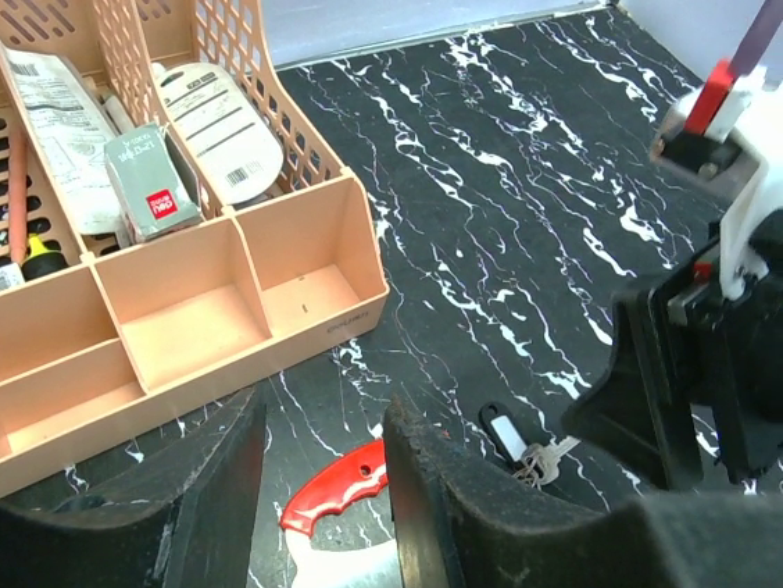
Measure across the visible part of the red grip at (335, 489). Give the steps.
Actual size ~ 2.6 cm
Opposite edges: (323, 470), (347, 508)
Size in pixels = sqrt((347 - 323)**2 + (508 - 470)**2) = 45 px
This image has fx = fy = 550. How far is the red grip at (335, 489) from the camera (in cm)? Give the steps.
Depth = focal length * actual size / size in pixels = 550 * 2.6 / 45 = 31.8 cm
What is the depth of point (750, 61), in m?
0.194
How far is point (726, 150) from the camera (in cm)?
18.9
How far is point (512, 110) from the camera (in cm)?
53.2
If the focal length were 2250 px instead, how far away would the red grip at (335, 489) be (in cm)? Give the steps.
Depth = focal length * actual size / size in pixels = 2250 * 2.6 / 45 = 130.0 cm
